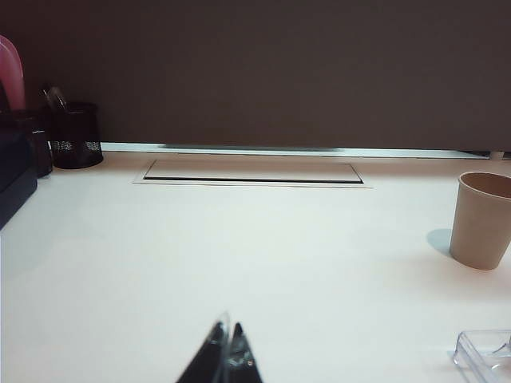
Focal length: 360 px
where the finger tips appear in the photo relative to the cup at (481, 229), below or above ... Below
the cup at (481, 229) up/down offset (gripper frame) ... Down by 0.14m
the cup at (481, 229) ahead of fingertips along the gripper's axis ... 0.25m
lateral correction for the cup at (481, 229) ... Right
